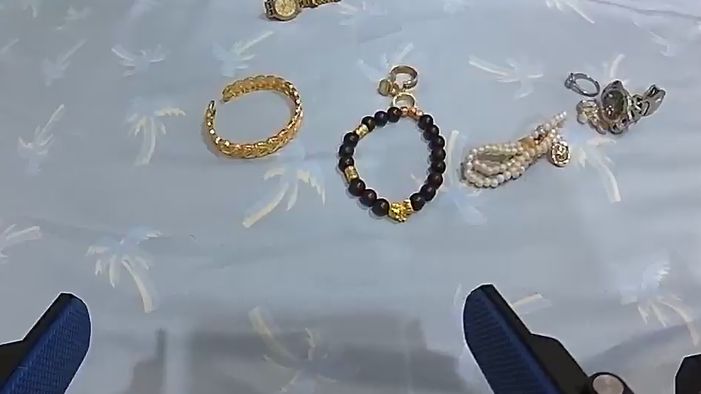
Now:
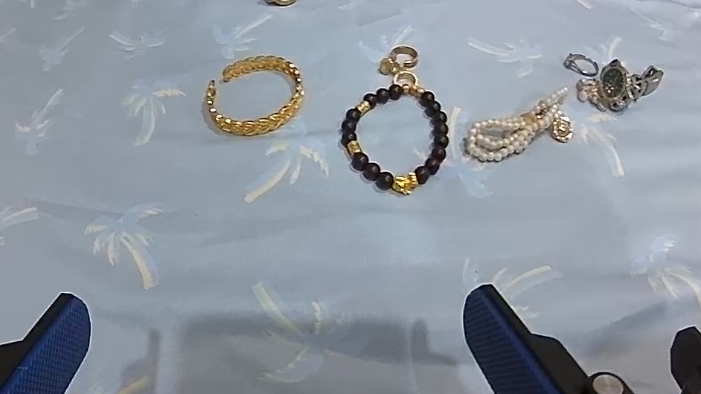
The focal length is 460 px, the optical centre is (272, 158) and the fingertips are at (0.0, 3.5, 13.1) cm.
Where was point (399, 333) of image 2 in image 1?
[391, 359]
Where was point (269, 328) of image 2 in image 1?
[263, 353]
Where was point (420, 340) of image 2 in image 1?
[411, 367]
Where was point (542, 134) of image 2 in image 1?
[540, 159]
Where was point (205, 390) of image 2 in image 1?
out of view
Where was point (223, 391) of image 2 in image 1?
out of view
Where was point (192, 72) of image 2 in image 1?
[192, 91]
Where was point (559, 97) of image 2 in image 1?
[558, 121]
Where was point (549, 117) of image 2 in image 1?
[547, 142]
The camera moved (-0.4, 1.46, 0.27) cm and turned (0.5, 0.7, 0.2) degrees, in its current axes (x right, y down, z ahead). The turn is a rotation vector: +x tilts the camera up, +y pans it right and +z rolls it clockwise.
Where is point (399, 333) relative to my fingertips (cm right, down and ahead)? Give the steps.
Same point in image 1: (391, 359)
Lens distortion: too large to triangulate
Estimated depth ≈ 16.7 cm
Right of the camera ≈ 5.0 cm
Down from the camera ≈ 6.9 cm
From the fingertips = (right, down, depth) - fingertips = (5.0, 6.9, 16.7) - (0.0, 3.5, 13.1) = (5.0, 3.4, 3.6) cm
Between the fingers? no
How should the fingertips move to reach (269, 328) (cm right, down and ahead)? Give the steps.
Same point in image 1: (263, 353)
Lens distortion: too large to triangulate
Estimated depth ≈ 17.8 cm
Right of the camera ≈ -0.1 cm
Down from the camera ≈ 7.0 cm
From the fingertips = (right, down, depth) - fingertips = (-0.1, 7.0, 17.8) - (0.0, 3.5, 13.1) = (-0.1, 3.5, 4.7) cm
Between the fingers? no
